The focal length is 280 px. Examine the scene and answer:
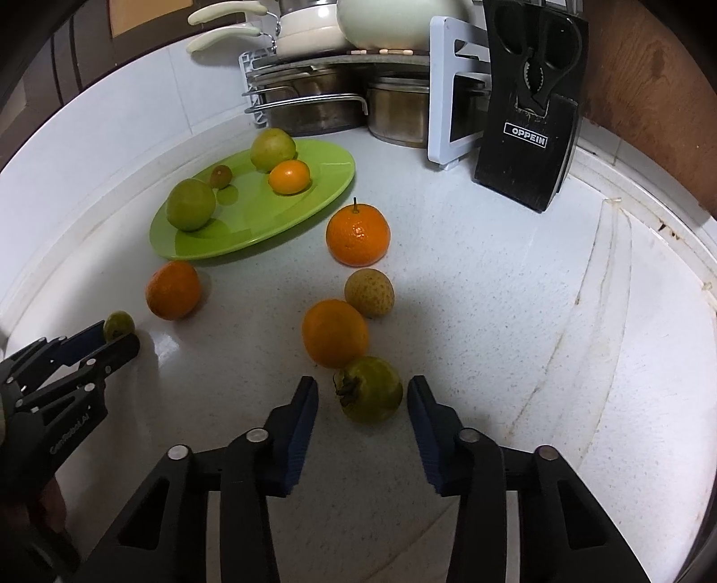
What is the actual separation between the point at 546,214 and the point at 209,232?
31.7 cm

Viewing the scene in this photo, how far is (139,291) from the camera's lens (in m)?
0.187

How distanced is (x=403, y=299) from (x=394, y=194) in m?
0.122

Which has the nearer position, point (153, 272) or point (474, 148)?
point (153, 272)

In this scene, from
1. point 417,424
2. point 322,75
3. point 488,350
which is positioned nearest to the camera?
point 417,424

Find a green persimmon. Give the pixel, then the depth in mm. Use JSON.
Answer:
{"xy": [371, 390], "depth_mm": 107}

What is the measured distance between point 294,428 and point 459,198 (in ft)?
0.756

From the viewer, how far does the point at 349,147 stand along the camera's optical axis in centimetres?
31.6

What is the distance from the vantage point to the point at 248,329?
0.157 metres

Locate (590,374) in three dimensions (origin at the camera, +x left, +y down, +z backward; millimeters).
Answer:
(-138, 40, -122)

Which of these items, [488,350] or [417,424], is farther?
[488,350]

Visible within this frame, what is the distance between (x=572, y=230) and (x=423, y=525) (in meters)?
0.266

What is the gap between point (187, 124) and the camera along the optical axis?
341mm

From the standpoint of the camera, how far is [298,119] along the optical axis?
335 millimetres

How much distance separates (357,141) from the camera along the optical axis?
12.90 inches

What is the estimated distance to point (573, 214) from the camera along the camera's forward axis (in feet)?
0.711

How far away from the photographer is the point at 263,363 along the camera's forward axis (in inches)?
5.65

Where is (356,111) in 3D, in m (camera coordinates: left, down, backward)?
(0.010, -0.297, -0.341)
